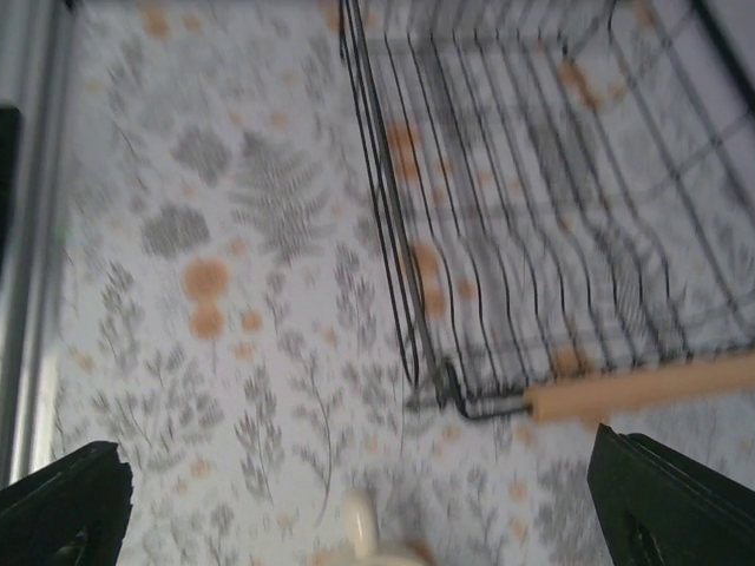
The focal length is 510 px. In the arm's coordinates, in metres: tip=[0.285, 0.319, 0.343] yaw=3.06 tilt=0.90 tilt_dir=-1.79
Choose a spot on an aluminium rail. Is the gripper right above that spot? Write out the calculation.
Aluminium rail: at (24, 295)
Going straight down, the gripper lands at: (307, 512)
Offset right in the picture ≈ -0.252 m
Offset up in the picture ≈ 0.168 m
Picture right, in the arm's axes = (cos(yaw), sin(yaw)) = (cos(3.06), sin(3.06)) = (-0.997, 0.082)
Picture up, in the arm's axes = (-sin(yaw), cos(yaw)) = (-0.082, -0.997)
Move = offset right × picture right + offset up × picture up = -0.252 × (-0.997, 0.082) + 0.168 × (-0.082, -0.997) = (0.237, -0.188) m
New position = tip + move = (0.285, 0.319) + (0.237, -0.188) = (0.522, 0.131) m
Length of the move = √(0.237² + (-0.188)²) = 0.303 m
Lined up (within 0.02 m)? 0.303 ≥ 0.02, so no
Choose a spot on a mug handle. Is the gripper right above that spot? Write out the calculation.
Mug handle: at (365, 527)
Going straight down, the gripper lands at: (307, 512)
Offset right in the picture ≈ 0.044 m
Offset up in the picture ≈ -0.010 m
Picture right, in the arm's axes = (cos(yaw), sin(yaw)) = (cos(3.06), sin(3.06)) = (-0.997, 0.082)
Picture up, in the arm's axes = (-sin(yaw), cos(yaw)) = (-0.082, -0.997)
Move = offset right × picture right + offset up × picture up = 0.044 × (-0.997, 0.082) + (-0.010) × (-0.082, -0.997) = (-0.043, 0.014) m
New position = tip + move = (0.285, 0.319) + (-0.043, 0.014) = (0.242, 0.333) m
Length of the move = √((-0.043)² + 0.014²) = 0.045 m
Lined up (within 0.02 m)? 0.045 ≥ 0.02, so no
